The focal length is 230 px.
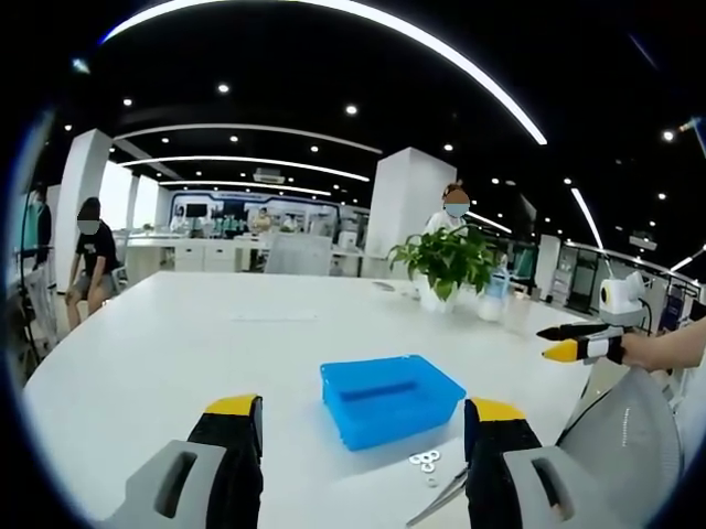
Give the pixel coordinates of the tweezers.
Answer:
[441,505]

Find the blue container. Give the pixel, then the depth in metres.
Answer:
(388,397), 0.325 metres

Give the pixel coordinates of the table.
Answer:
(166, 353)

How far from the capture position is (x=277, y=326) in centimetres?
52.0

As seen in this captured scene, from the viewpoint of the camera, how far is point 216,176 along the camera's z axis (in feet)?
13.691

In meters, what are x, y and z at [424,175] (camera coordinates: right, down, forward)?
(0.844, -1.637, 3.052)

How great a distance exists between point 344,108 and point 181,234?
383.0cm

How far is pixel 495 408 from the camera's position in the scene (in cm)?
8.8

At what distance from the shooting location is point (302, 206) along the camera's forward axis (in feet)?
16.349

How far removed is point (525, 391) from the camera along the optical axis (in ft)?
1.140

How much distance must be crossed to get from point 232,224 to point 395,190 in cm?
339.5

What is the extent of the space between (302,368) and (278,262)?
1.355 metres

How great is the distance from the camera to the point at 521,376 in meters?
0.409

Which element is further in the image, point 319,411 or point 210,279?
point 210,279

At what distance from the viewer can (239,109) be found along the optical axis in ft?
6.906

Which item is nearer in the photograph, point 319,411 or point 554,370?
point 319,411

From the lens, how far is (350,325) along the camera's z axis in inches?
23.72

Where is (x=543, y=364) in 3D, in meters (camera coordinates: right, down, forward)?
(0.470, 0.203, 0.463)

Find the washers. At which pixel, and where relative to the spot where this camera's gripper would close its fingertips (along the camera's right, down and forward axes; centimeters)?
(428, 463), offset (6.8, 14.3, 8.9)

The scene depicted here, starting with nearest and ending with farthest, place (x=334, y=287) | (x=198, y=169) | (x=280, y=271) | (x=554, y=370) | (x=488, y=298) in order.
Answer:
(x=554, y=370), (x=488, y=298), (x=334, y=287), (x=280, y=271), (x=198, y=169)
